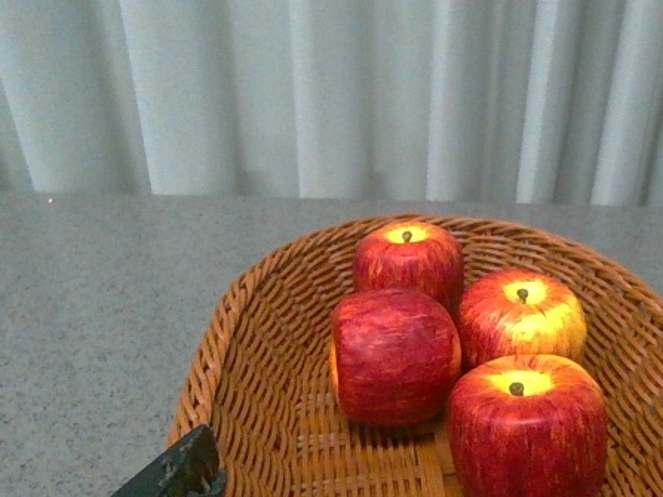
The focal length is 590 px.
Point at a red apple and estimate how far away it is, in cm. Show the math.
Location: (525, 413)
Endpoints: (450, 439), (607, 439)
Size in pixels = 607 - 450 = 157 px
Actual size ≈ 6.4 cm
Distance = focal length * actual size / size in pixels = 590 * 6.4 / 157 = 24.1 cm
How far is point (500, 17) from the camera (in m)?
0.59
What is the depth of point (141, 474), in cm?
7.9
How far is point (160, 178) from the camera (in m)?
0.65
